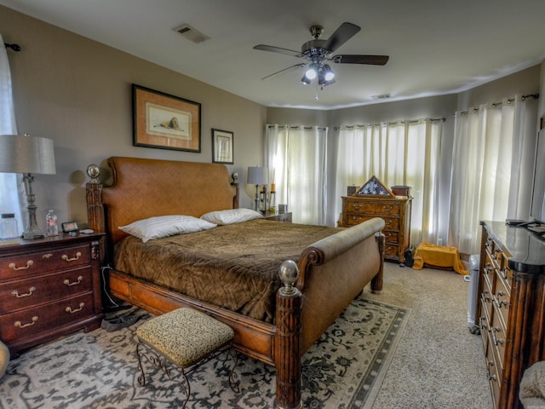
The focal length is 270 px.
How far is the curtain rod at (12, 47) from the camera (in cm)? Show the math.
Edge pixels: (4, 46), (20, 48)
Real size ≈ 13.4 cm
Size in pixels = √((20 − 4)² + (48 − 46)²) = 16 px
Depth = focal length × real size ÷ size in pixels = 270 × 13.4 ÷ 16 = 226.1 cm
